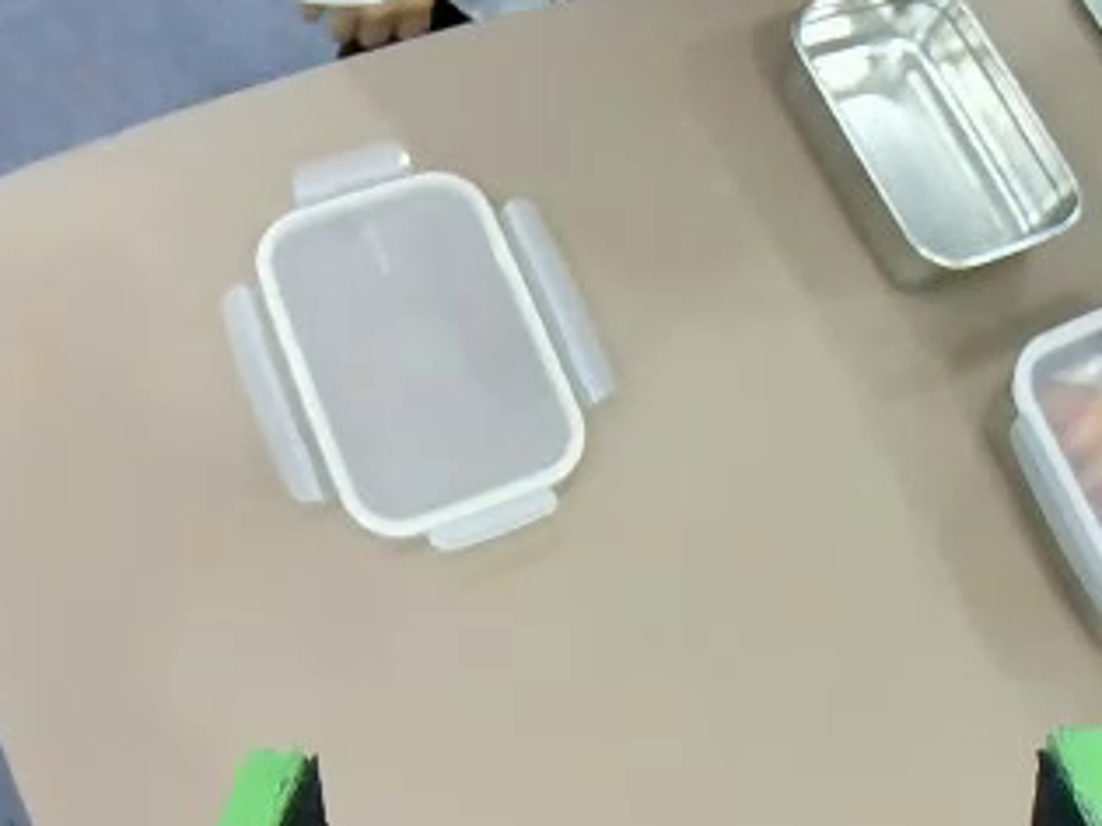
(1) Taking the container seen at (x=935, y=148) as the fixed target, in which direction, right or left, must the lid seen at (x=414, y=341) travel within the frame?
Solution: Right.
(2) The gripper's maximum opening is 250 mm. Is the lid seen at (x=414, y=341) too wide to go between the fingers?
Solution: No.
